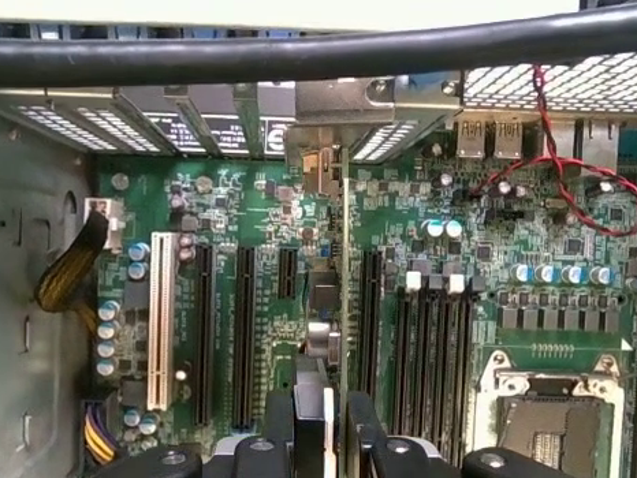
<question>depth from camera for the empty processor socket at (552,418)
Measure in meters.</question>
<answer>0.275 meters.</answer>
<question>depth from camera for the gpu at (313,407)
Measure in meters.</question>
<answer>0.137 meters.</answer>
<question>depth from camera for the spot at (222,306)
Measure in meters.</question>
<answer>0.265 meters.</answer>
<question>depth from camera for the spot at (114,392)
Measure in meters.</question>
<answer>0.252 meters.</answer>
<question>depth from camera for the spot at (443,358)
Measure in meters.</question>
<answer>0.270 meters.</answer>
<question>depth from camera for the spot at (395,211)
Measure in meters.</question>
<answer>0.273 meters.</answer>
